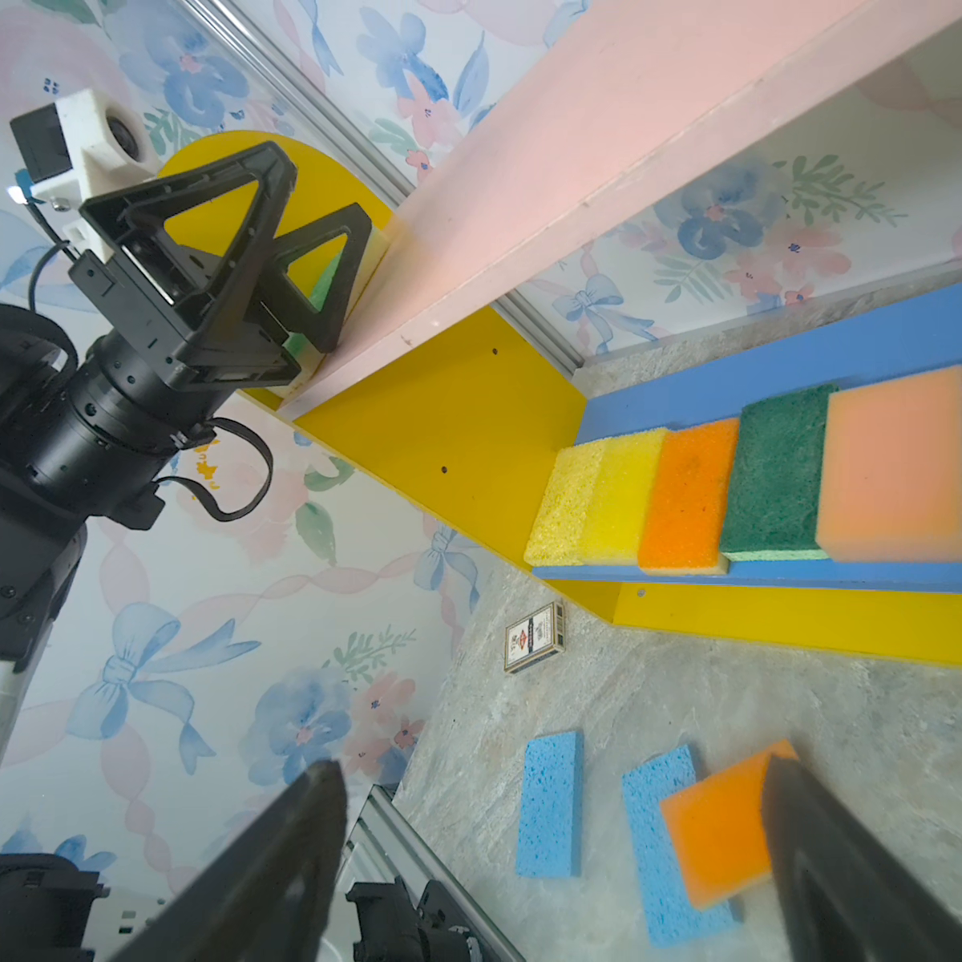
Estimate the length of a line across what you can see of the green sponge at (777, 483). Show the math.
True span ≈ 11.6 cm
Edges: (773, 559), (782, 395)
Apparent span = √((782 - 773)² + (559 - 395)²) = 164 px
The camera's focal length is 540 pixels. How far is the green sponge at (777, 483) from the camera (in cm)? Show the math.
Distance from the camera = focal length · true span / apparent span = 540 · 11.6 / 164 = 38.2 cm
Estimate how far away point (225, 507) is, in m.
0.664
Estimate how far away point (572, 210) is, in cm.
16.3
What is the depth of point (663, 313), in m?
0.808
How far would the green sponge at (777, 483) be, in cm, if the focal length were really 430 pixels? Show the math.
Distance from the camera = focal length · true span / apparent span = 430 · 11.6 / 164 = 30.4 cm
